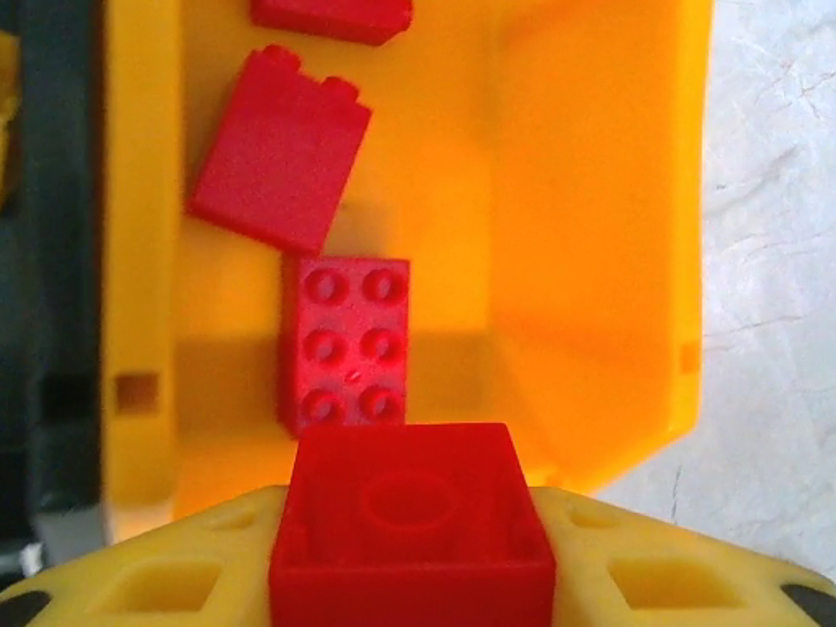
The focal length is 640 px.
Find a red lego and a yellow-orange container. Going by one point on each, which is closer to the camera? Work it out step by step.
Red lego: at (412, 547), depth ≈ 7.1 cm
Yellow-orange container: at (595, 196), depth ≈ 15.8 cm
Depths: 7.1 < 15.8
Closer: red lego
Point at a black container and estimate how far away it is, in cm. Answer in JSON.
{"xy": [56, 294], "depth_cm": 9.2}
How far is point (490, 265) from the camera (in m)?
0.203
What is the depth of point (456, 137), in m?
0.197
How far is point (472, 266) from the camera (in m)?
0.202
